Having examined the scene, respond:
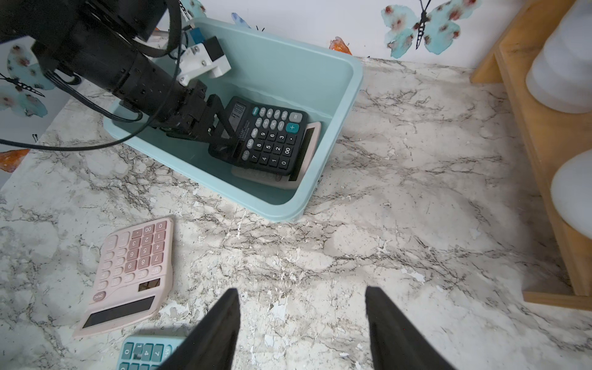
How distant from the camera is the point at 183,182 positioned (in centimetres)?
38.3

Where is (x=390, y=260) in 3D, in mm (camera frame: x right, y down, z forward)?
(137, 104, 303)

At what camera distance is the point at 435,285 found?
0.940 feet

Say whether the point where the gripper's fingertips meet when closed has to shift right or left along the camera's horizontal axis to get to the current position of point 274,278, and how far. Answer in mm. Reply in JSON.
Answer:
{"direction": "left", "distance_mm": 34}

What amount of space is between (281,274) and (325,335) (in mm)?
93

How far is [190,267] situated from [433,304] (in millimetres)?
357

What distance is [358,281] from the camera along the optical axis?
29.7 centimetres

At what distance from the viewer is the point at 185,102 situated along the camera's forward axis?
257 mm

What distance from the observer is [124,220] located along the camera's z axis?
0.369m

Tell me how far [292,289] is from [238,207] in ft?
0.495

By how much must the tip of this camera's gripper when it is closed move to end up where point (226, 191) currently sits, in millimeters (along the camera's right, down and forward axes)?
(-70, -44, 112)

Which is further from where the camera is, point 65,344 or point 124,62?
point 65,344

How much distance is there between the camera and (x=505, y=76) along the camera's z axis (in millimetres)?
315

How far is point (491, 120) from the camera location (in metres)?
0.365

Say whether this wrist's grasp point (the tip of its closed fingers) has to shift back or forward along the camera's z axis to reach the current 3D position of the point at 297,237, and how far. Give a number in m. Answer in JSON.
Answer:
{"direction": "forward", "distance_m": 0.232}

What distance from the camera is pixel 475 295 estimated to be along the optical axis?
0.913ft

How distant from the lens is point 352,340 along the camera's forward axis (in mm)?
274

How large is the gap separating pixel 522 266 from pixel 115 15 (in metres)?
0.547

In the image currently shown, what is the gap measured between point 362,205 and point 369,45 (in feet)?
1.059

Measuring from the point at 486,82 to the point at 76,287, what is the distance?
791 millimetres

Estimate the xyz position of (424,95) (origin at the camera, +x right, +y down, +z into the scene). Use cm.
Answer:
(24.4, -15.8, 39.8)

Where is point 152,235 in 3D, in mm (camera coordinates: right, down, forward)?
(-234, 78, 336)

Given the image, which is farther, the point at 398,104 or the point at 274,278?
the point at 398,104

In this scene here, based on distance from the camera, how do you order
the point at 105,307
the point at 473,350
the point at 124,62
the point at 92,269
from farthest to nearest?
the point at 92,269
the point at 105,307
the point at 473,350
the point at 124,62

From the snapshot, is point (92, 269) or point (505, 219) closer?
point (505, 219)

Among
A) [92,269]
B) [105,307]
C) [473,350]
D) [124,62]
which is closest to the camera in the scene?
[124,62]

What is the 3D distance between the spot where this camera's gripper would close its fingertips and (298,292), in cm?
22.6
